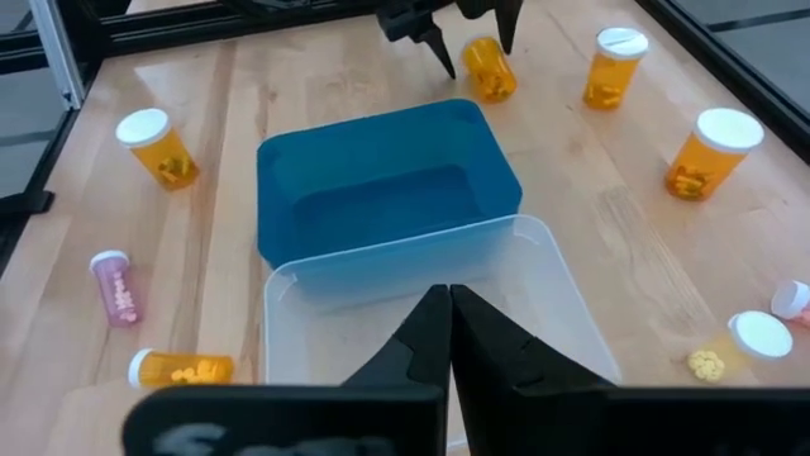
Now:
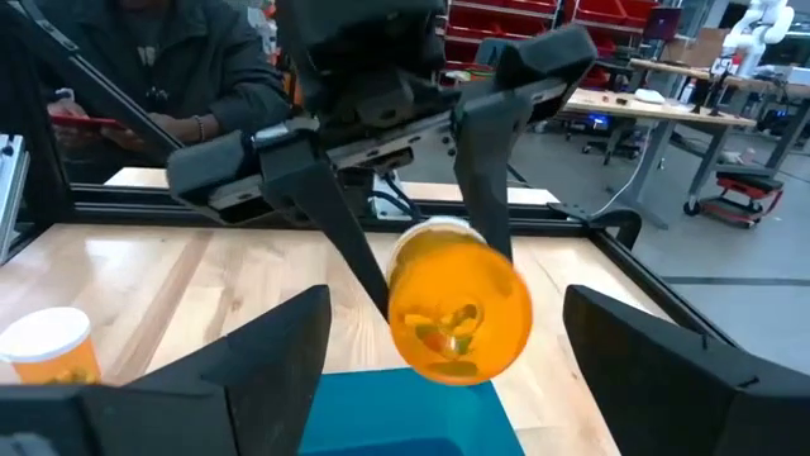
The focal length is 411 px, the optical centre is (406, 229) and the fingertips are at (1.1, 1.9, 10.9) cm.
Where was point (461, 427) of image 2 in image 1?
[463, 153]
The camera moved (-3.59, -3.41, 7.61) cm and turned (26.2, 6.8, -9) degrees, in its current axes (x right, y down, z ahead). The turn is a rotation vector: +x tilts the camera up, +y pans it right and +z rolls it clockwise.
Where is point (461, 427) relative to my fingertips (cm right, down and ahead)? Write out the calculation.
Same point in image 1: (463, 153)
Lens distortion: small
With the camera's turn undone = (463, 153) rotated by (-26.2, -6.8, 9) degrees = (410, 350)
Parallax in y = 350 − 427 = -77 px
Pixels from centre = 350 − 229 = 121 px
Depth = (focal length × move down − pixels from centre × move ahead) / parallax = (411 × (-3.41) − 121 × 7.61) / (-77) = (-1401.51 − 920.81) / (-77) = -2322.32 / (-77) = 30.2 cm
Right of the camera = (x − centre x) × depth / focal length = (461 − 406) × 30.2 / 411 = 4.0 cm
Down from the camera = (y − centre y) × depth / focal length = (427 − 229) × 30.2 / 411 = 14.5 cm
Offset = (right, down, depth) − fingertips = (4.0, 14.5, 30.2) − (1.1, 1.9, 10.9) = (2.9, 12.6, 19.3) cm
Between the fingers? no
